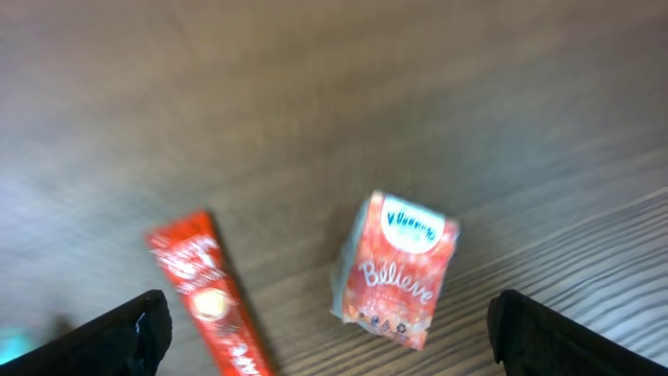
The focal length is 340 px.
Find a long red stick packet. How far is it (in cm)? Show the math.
Pixel: (214, 303)
Edges: (188, 311), (238, 291)
Size in the image = sqrt((238 - 188)^2 + (311 - 291)^2) = 54 px
True size ≈ 2.8 cm
Depth = focal length * true size / size in the image = 340 * 2.8 / 54 = 17.6 cm
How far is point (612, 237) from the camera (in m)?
0.23
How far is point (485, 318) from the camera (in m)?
0.21
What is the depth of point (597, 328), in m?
0.22
